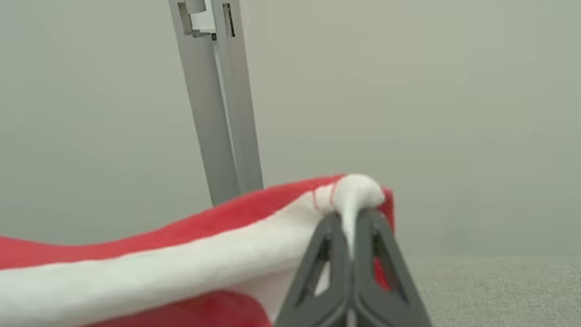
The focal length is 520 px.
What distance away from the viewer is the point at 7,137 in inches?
27.35

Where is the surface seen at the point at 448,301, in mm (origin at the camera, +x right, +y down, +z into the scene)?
(96, 84, 305)

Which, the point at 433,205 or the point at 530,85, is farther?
the point at 433,205

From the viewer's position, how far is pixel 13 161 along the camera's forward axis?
71.0 cm

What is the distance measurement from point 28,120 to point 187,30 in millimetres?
248

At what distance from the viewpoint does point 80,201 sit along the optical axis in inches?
28.43

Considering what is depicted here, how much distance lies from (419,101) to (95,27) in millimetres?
379

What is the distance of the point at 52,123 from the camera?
67.6 cm

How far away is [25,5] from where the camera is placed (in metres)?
0.61

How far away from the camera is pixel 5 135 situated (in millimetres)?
694

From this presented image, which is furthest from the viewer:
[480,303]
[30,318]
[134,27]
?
[134,27]

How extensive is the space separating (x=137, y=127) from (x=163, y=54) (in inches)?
4.04

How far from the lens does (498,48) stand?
0.54m

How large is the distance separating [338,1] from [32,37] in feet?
1.18

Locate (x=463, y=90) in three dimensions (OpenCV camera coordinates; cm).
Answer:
(19.3, -8.0, 56.3)

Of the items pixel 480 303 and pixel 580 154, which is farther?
pixel 580 154

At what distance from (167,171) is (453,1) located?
40.2 centimetres

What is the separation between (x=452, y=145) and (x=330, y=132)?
0.14 metres

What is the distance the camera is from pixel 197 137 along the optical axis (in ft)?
2.15

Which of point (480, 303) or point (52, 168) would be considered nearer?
point (480, 303)

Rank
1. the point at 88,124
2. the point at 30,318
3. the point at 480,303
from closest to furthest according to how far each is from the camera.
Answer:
the point at 30,318 < the point at 480,303 < the point at 88,124

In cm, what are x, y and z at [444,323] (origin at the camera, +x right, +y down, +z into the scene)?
(8.9, 9.2, 28.6)

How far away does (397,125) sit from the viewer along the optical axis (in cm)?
59.3
